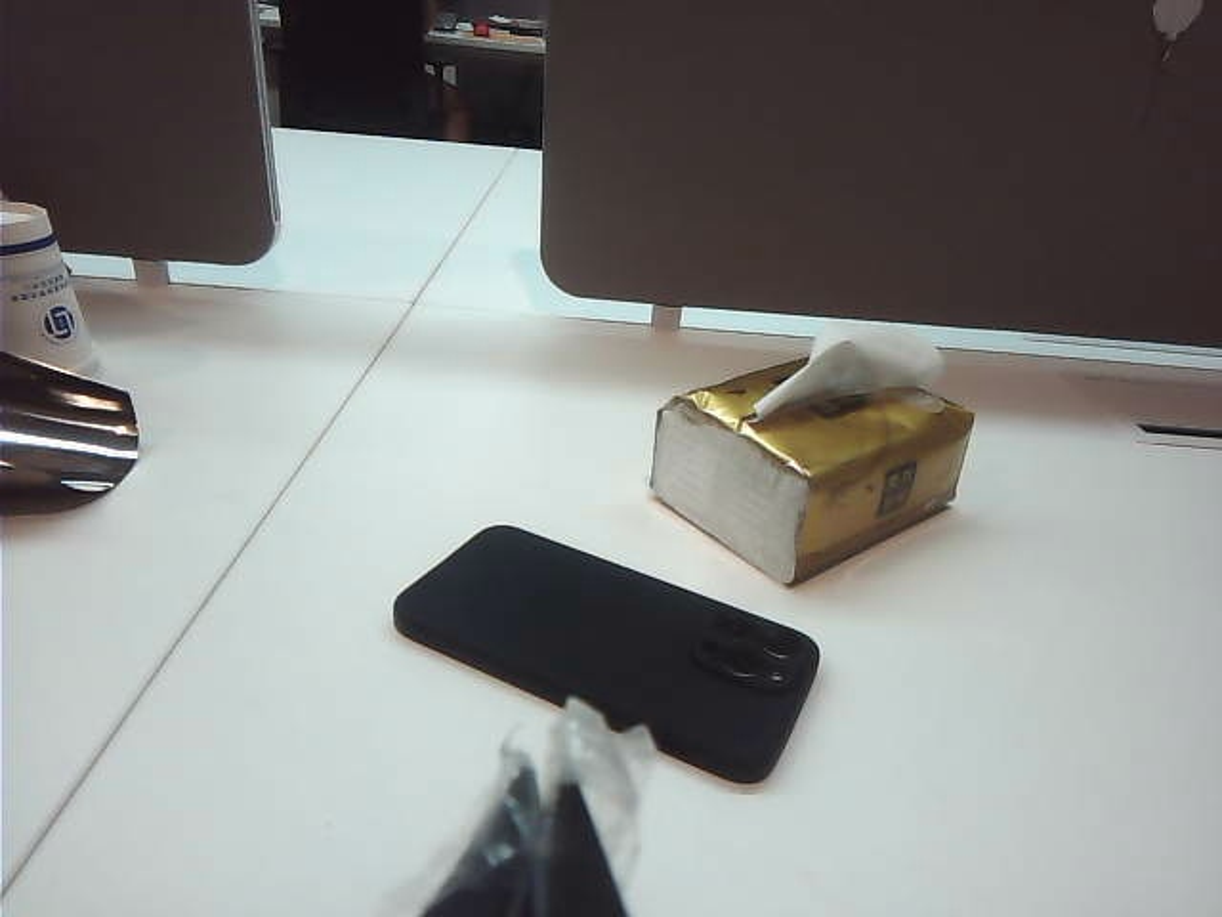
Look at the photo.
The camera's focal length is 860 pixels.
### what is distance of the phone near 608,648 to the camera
approximately 33.5 centimeters

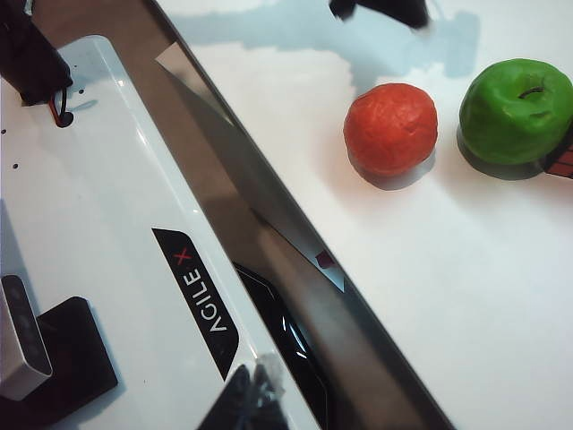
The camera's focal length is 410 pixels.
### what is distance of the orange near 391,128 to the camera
approximately 29.6 centimeters

